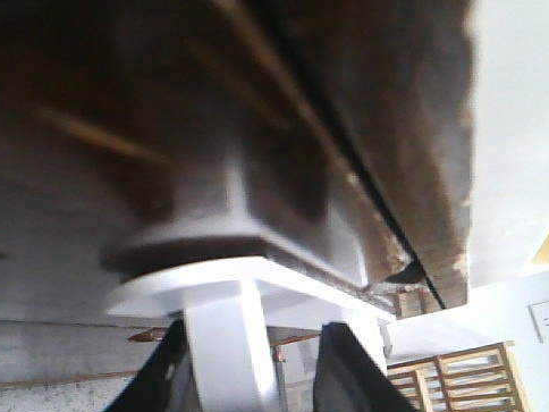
Query: which is deeper the surface at (212, 265) or the surface at (241, 158)
Result: the surface at (212, 265)
Query: Of the two, the surface at (539, 141) and the surface at (0, 327), which is closest to the camera?
Result: the surface at (539, 141)
Query: what depth is the surface at (112, 257) at
Report lengths in inches.
Result: 3.5 in
Query: What's the camera's distance to the surface at (523, 82) in inches?
Result: 2.7 in
Query: Tell me how far into the scene the surface at (509, 174) sits, measured from the camera. Report lengths in inches.
Result: 4.2 in
